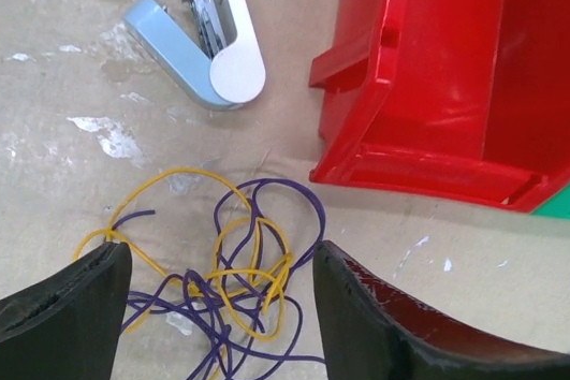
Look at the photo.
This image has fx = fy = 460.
Query: How far does the TCP still need to travel forward to reach the level of the red bin at column 491, row 52? Report lengths in centimetres. Round it.
Result: 15
Query: How far is the red bin at column 491, row 52 displaced sideways from the gripper fingers? Report lengths in centimetres. Round it. Positive means right.
Result: +15
